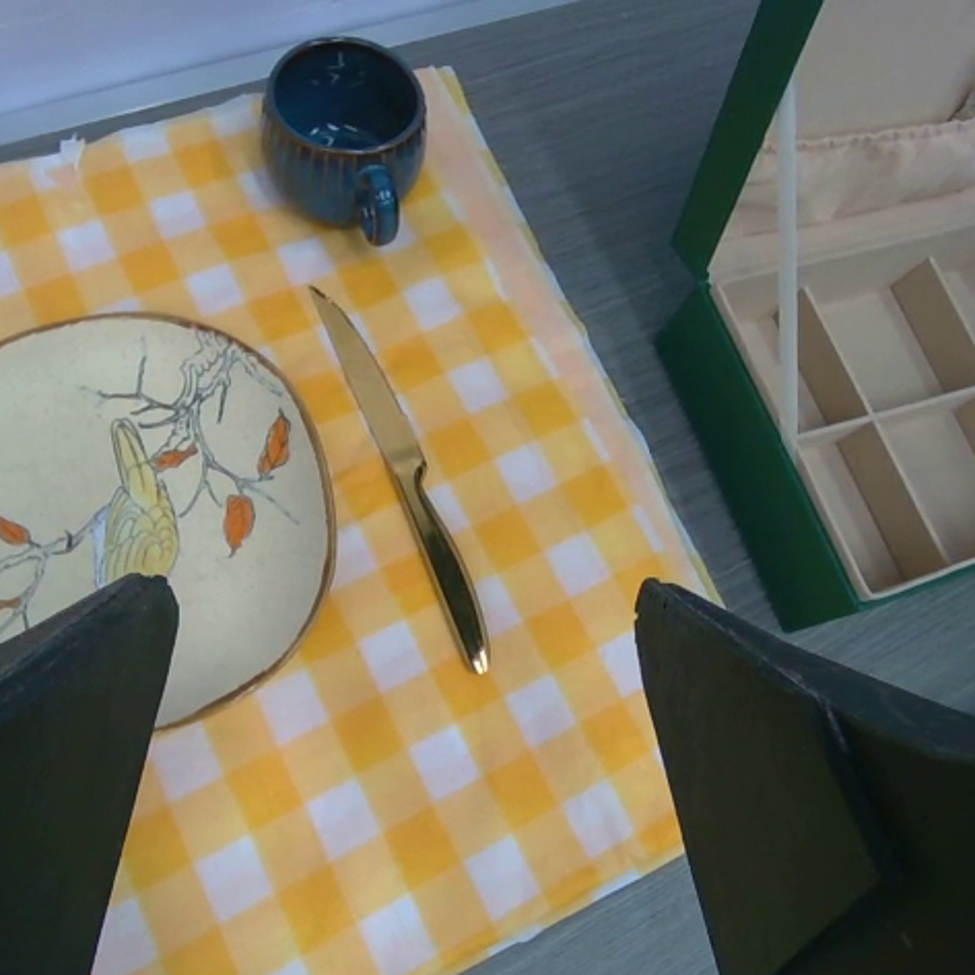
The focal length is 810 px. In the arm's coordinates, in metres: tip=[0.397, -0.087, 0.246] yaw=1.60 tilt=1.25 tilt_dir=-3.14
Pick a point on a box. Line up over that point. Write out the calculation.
Box: pixel (887, 442)
Where the gripper would land: (357, 724)
Error right in the image ≈ 0.260 m
Error up in the image ≈ 0.135 m
Image right, in the arm's axes = (cos(yaw), sin(yaw)) = (cos(1.60), sin(1.60)) = (-0.029, 1.000)
Image up, in the arm's axes = (-sin(yaw), cos(yaw)) = (-1.000, -0.029)
Move = error right · image right + error up · image up = 0.260 · (-0.029, 1.000) + 0.135 · (-1.000, -0.029) = (-0.143, 0.256) m
Goal = tip + move = (0.397, -0.087) + (-0.143, 0.256) = (0.254, 0.169) m
Length of the move = √((-0.143)² + 0.256²) = 0.293 m
Lined up before the move (within 0.02 m)? 0.293 ≥ 0.02, so no
